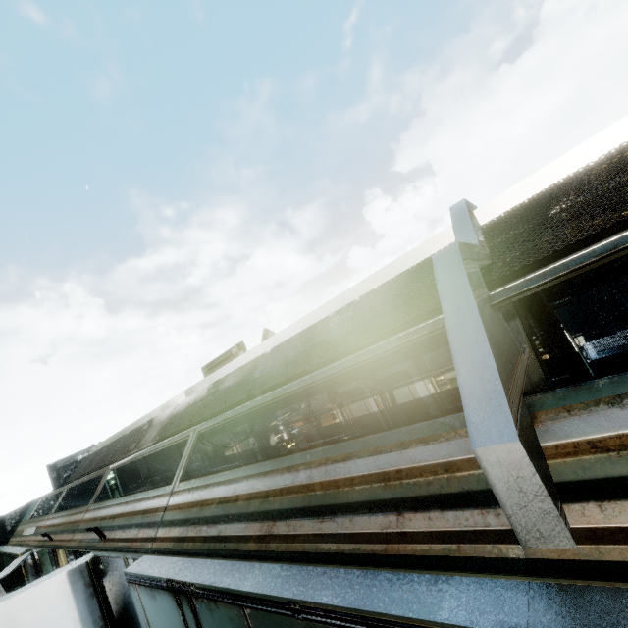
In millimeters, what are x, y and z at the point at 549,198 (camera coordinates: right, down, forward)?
(2236, -1092, 2975)

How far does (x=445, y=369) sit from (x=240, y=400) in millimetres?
6632

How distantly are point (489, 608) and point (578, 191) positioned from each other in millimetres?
3203

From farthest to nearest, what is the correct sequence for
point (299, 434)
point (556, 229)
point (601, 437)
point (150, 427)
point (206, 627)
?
1. point (299, 434)
2. point (150, 427)
3. point (556, 229)
4. point (206, 627)
5. point (601, 437)

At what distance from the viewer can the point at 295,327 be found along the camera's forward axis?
17.8ft

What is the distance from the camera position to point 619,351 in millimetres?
12984

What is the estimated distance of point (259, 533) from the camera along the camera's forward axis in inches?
88.5

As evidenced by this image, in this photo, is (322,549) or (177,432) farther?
(177,432)

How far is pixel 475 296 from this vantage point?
5.55ft

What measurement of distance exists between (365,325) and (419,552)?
8.26 feet

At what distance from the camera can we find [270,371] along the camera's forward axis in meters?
4.92

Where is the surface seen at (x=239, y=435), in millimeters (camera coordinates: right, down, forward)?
(-3675, 6012, 15578)

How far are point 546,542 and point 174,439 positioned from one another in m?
4.50

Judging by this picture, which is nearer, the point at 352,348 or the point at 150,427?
the point at 352,348

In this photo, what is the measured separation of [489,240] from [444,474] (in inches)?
96.5

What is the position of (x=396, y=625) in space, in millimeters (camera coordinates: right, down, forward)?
(323, 1215, 1225)

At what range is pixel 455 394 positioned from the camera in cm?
922

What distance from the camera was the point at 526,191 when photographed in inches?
130

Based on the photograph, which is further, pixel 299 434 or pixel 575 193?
pixel 299 434

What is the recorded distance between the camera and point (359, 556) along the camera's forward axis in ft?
5.30

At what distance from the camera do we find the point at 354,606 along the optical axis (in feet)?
4.43

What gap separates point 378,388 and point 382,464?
915cm

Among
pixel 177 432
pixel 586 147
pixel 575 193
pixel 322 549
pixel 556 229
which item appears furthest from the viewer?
pixel 177 432
